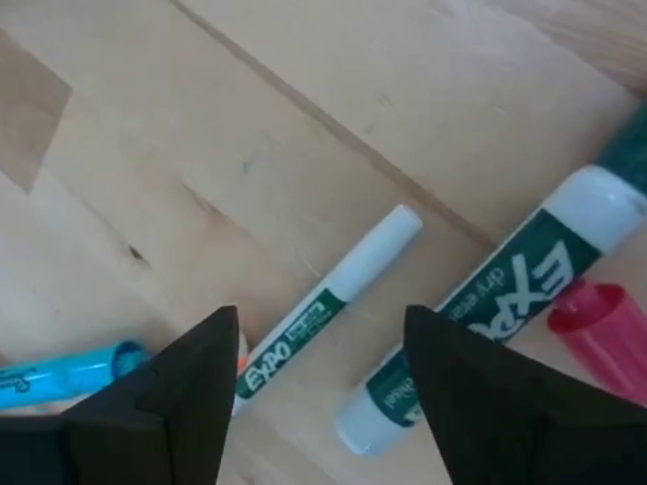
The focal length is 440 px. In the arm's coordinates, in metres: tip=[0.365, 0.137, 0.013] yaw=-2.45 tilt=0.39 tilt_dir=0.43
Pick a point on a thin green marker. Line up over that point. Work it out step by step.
Thin green marker: pixel (339, 299)
Where the gripper would land: (335, 300)
Gap right in the picture ≈ 0.001 m
Gap up in the picture ≈ 0.000 m
Picture right, in the arm's axes = (cos(yaw), sin(yaw)) = (cos(-2.45), sin(-2.45)) = (-0.770, -0.638)
Picture up, in the arm's axes = (-sin(yaw), cos(yaw)) = (0.638, -0.770)
Move = gap right × picture right + gap up × picture up = 0.001 × (-0.770, -0.638) + 0.000 × (0.638, -0.770) = (-0.001, -0.001) m
Target = tip + move = (0.365, 0.137) + (-0.001, -0.001) = (0.364, 0.136) m
Length of the move = √((-0.001)² + (-0.001)²) = 0.001 m
Lined up before the move (within 0.02 m)? 0.001 < 0.02, so yes
